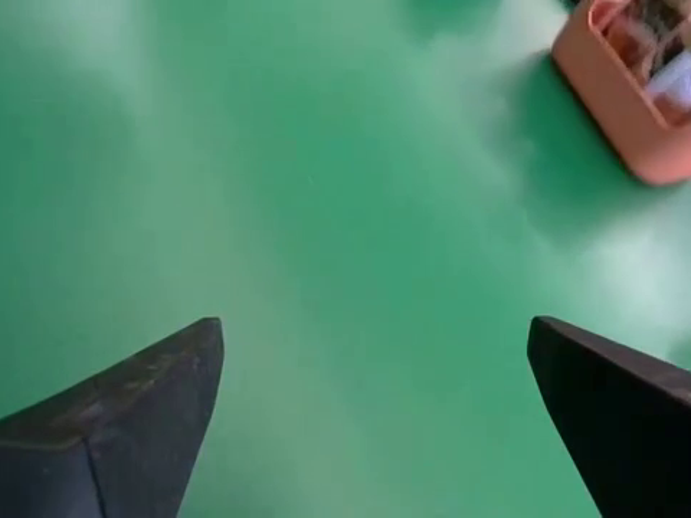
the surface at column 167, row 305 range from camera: 0.217 m
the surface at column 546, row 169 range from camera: 0.386 m
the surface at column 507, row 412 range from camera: 0.262 m
